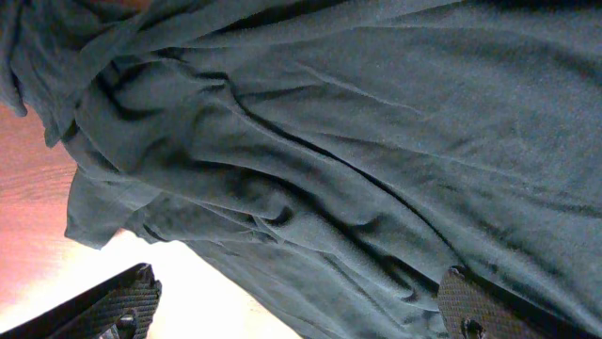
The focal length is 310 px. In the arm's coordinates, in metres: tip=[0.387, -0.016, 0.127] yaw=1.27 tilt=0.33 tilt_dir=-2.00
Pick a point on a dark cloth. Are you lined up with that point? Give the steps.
Dark cloth: at (352, 141)
Going straight down, the gripper lands at: (360, 150)
Error right in the image ≈ -0.006 m
Error up in the image ≈ 0.006 m
Image right, in the arm's axes = (cos(yaw), sin(yaw)) = (cos(1.27), sin(1.27)) = (0.296, 0.955)
Image up, in the arm's axes = (-sin(yaw), cos(yaw)) = (-0.955, 0.296)
Move = error right × image right + error up × image up = -0.006 × (0.296, 0.955) + 0.006 × (-0.955, 0.296) = (-0.008, -0.004) m
Target = tip + move = (0.387, -0.016) + (-0.008, -0.004) = (0.379, -0.020) m
Length of the move = √((-0.008)² + (-0.004)²) = 0.009 m
Lined up (within 0.02 m)? 0.009 < 0.02, so yes
